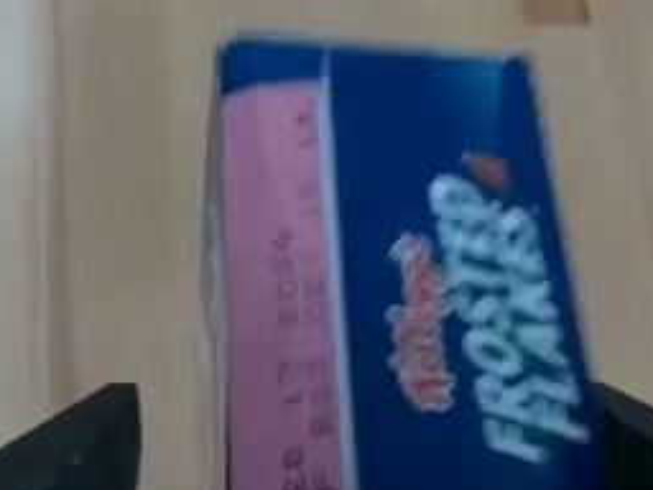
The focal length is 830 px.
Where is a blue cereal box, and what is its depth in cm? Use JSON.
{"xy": [414, 419], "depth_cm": 8.5}
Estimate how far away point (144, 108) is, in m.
0.234
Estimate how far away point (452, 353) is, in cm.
8.7
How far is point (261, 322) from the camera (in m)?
0.088
